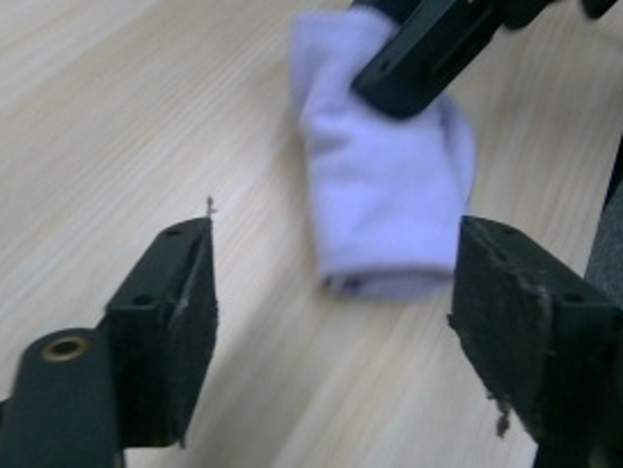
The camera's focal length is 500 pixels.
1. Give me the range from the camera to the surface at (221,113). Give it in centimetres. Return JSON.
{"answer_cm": 17.6}
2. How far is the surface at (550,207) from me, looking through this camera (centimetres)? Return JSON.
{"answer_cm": 18.7}
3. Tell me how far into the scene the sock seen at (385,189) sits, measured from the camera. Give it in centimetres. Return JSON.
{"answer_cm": 14.4}
